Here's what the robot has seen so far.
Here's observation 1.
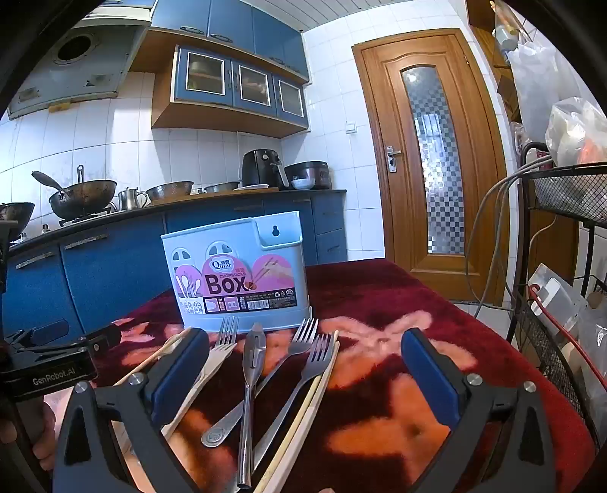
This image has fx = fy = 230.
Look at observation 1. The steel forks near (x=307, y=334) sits 0.8ft from the camera.
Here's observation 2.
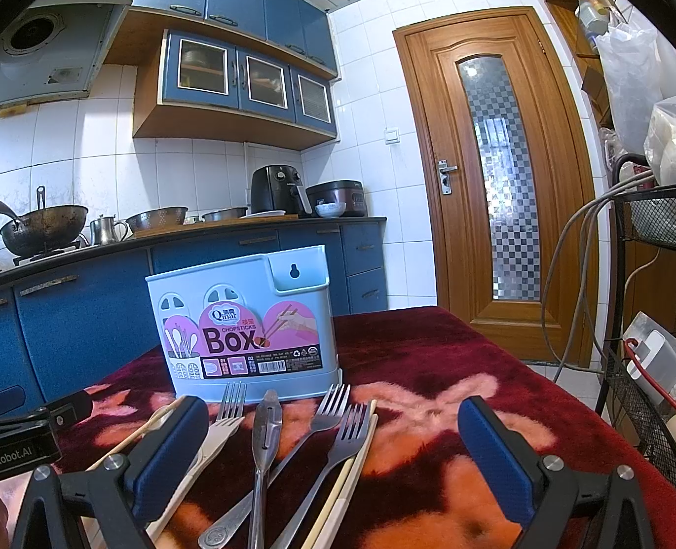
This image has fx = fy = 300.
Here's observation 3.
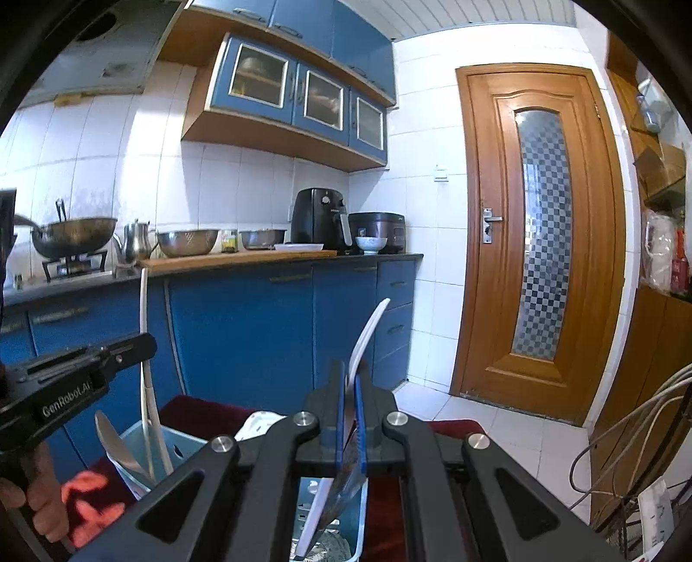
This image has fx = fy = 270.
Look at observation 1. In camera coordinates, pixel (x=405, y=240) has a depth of 4.8ft.
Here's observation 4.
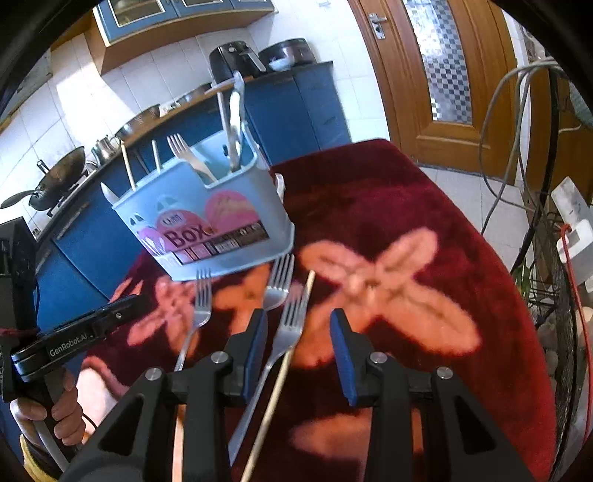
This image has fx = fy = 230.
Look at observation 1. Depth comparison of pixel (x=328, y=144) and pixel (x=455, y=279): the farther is pixel (x=328, y=144).
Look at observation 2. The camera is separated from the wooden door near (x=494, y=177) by 4.3ft.
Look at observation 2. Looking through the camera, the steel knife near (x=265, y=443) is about 0.6ft away.
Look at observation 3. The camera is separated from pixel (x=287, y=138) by 3.3ft.
